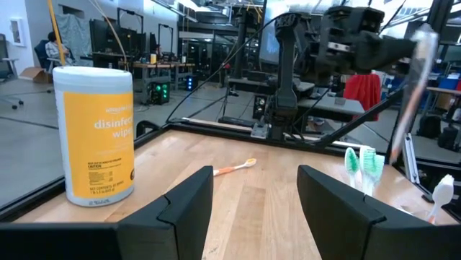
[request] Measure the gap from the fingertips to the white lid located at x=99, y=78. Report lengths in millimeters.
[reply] roughly 305 mm
